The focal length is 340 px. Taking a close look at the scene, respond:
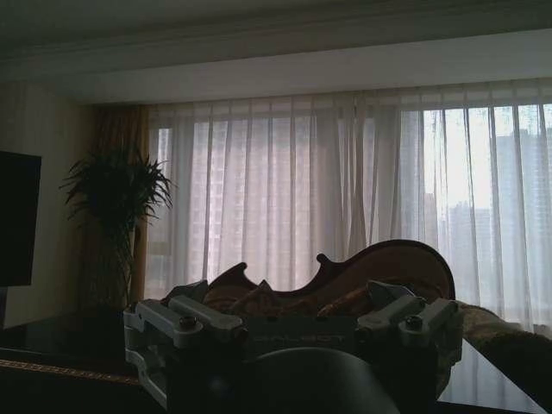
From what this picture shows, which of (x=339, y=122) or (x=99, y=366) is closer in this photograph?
(x=99, y=366)

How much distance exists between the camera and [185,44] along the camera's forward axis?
2.264 m

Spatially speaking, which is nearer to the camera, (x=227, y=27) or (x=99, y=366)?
(x=99, y=366)

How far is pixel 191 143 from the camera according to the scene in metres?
3.176

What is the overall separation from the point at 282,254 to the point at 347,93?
1494mm

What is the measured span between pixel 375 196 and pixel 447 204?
55.0 centimetres

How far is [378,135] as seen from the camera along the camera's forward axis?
2830 millimetres

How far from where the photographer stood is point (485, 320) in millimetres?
1450

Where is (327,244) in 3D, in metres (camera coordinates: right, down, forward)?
(0.459, 0.294, 2.817)

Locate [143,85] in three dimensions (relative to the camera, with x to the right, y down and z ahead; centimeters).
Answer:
(-101.7, -97.8, 265.9)

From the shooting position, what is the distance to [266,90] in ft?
8.956

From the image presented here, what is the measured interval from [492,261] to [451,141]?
0.986 metres

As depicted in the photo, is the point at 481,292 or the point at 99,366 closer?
the point at 99,366

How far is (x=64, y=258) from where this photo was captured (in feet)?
9.652

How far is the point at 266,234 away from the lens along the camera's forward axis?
2939 millimetres

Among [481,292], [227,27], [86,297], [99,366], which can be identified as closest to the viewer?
[99,366]

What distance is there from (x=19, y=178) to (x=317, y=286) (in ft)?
7.194

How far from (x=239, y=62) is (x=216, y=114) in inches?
37.91

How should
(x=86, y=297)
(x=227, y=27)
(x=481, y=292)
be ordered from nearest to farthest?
(x=227, y=27) < (x=481, y=292) < (x=86, y=297)

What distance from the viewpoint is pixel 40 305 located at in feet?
8.962

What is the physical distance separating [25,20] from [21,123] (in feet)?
2.403

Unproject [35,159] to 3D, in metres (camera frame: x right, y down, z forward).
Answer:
(-1.698, -0.354, 2.404)

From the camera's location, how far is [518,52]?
2040 mm
